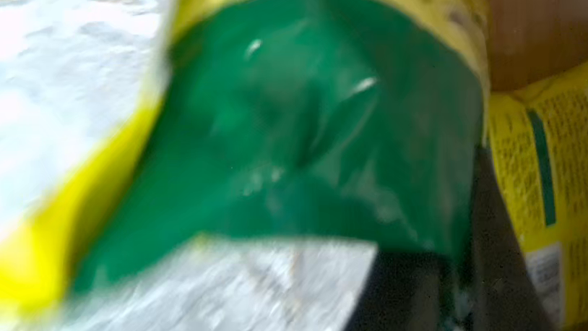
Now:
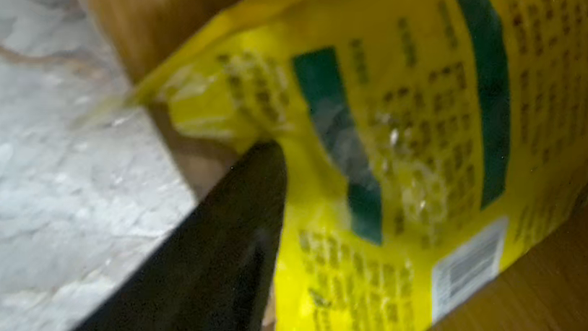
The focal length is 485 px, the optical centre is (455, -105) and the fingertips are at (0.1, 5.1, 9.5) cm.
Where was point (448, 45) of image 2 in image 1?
[523, 124]
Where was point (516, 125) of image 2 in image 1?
[555, 176]
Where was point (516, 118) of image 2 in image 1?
[554, 171]
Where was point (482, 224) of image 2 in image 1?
[548, 240]
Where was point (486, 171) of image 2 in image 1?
[544, 197]
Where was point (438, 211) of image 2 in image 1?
[523, 207]
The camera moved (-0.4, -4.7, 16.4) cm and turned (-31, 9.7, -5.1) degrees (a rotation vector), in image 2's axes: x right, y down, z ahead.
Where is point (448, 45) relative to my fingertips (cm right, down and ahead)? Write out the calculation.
Match in image 1: (523, 124)
Lens distortion: small, but non-square pixels can throw off triangulation
Depth ≈ 7.6 cm
Right of the camera = (x - centre x) · depth / focal length = (448 - 455) · 7.6 / 485 = -0.1 cm
Down from the camera = (y - centre y) · depth / focal length = (45 - (-105)) · 7.6 / 485 = 2.4 cm
From the fingertips = (right, down, depth) - fingertips = (-0.1, 2.4, 7.6) - (0.1, 5.1, 9.5) = (-0.2, -2.7, -1.9) cm
Would closing now pinch that exact spot? no
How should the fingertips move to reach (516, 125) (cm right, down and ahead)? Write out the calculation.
Match in image 1: (555, 176)
Lens distortion: small, but non-square pixels can throw off triangulation
Depth ≈ 8.9 cm
Right of the camera ≈ 1.1 cm
Down from the camera ≈ 4.0 cm
From the fingertips = (right, down, depth) - fingertips = (1.1, 4.0, 8.9) - (0.1, 5.1, 9.5) = (1.0, -1.1, -0.6) cm
Would closing now pinch that exact spot? maybe
